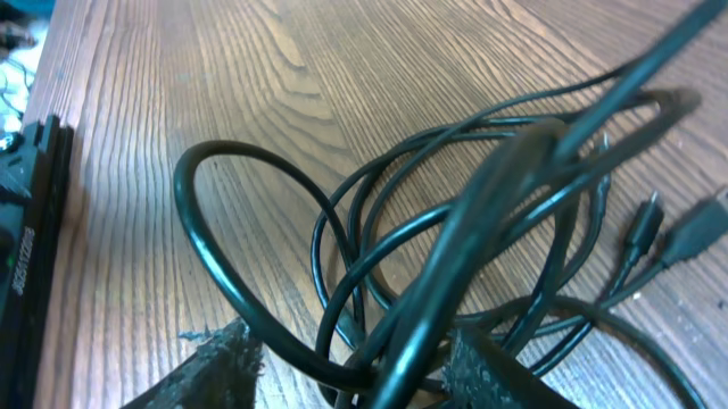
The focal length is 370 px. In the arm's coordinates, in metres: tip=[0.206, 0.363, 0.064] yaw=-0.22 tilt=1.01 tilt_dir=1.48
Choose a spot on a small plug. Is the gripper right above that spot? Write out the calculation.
Small plug: at (698, 228)
Spot straight below the gripper: (396, 378)
Gap right in the picture: about 0.131 m
Gap up in the picture: about 0.053 m
Picture right, in the arm's axes = (cos(yaw), sin(yaw)) = (cos(-0.22), sin(-0.22)) = (0.976, -0.218)
Picture up, in the arm's axes = (-sin(yaw), cos(yaw)) = (0.218, 0.976)
Move = gap right * picture right + gap up * picture up = 0.131 * (0.976, -0.218) + 0.053 * (0.218, 0.976) = (0.139, 0.023) m
New position = tip + move = (0.206, 0.363) + (0.139, 0.023) = (0.345, 0.386) m
Distance to move = sqrt(0.139^2 + 0.023^2) = 0.141 m
Lined up (within 0.02 m)? 0.141 >= 0.02, so no
